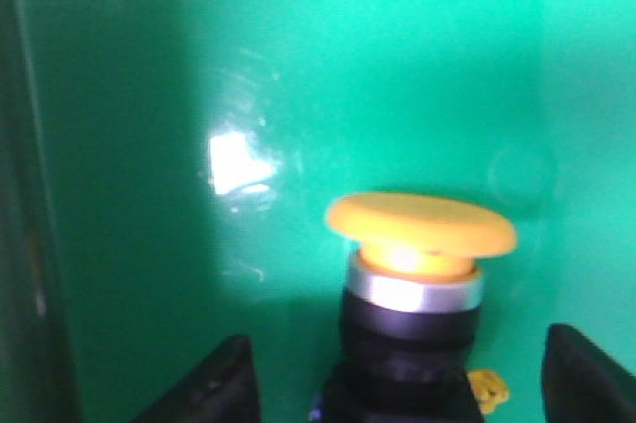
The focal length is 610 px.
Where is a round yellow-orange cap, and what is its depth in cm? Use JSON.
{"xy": [426, 238], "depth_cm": 11.2}
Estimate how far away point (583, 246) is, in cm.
13.8
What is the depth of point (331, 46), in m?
0.13
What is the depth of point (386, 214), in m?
0.12
